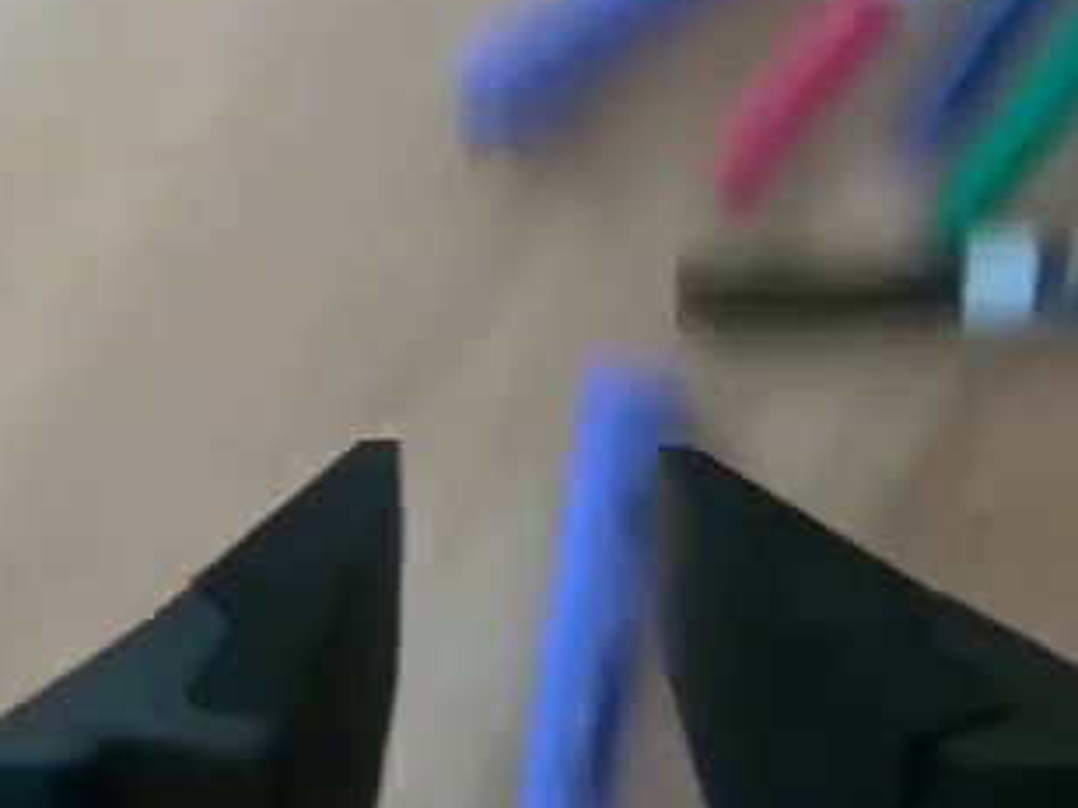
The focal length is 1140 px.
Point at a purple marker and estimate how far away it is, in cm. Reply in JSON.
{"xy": [631, 400], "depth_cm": 20.5}
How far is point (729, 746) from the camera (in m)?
0.086
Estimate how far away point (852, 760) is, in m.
0.067
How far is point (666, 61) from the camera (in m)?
0.206
